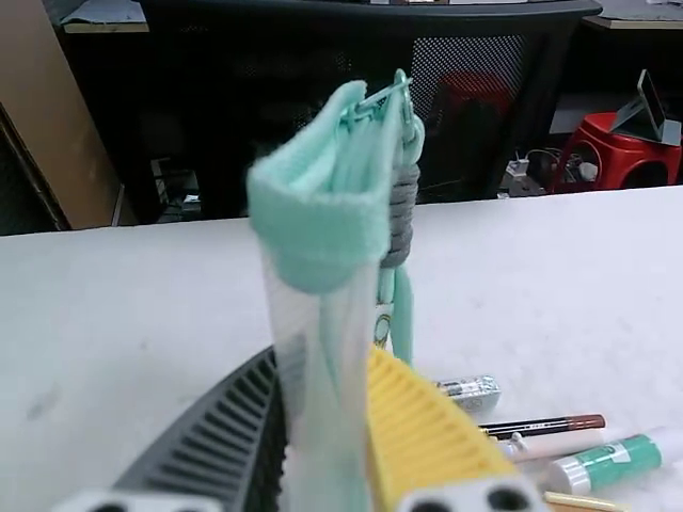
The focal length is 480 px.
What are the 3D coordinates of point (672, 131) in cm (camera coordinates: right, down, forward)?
(100.9, -38.0, 146.9)

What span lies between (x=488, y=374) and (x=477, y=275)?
0.366 ft

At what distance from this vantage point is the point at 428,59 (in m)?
0.513

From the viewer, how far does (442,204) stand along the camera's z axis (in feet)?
1.698

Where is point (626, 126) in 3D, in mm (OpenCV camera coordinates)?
(900, -410, 1525)

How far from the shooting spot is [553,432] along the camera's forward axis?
294 mm

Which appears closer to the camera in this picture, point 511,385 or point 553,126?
point 511,385

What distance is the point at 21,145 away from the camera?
0.863m

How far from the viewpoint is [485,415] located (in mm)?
304

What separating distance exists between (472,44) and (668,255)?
284mm

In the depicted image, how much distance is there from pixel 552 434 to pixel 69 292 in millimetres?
366

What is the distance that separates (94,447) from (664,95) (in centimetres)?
212.3

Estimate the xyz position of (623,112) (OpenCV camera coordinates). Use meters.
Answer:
(0.907, -0.462, 1.555)

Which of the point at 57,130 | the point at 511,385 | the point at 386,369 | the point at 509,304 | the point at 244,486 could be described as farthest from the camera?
the point at 57,130

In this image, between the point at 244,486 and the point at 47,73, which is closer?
the point at 244,486

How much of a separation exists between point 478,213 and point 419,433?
0.431 meters

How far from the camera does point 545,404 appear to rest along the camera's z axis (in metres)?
0.312

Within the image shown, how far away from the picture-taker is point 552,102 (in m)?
1.857

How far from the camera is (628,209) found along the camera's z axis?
521 millimetres

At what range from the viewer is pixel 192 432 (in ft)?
0.310

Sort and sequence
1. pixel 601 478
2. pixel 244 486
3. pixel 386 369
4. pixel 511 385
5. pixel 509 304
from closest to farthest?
1. pixel 244 486
2. pixel 386 369
3. pixel 601 478
4. pixel 511 385
5. pixel 509 304

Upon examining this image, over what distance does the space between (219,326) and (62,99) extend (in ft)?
3.210
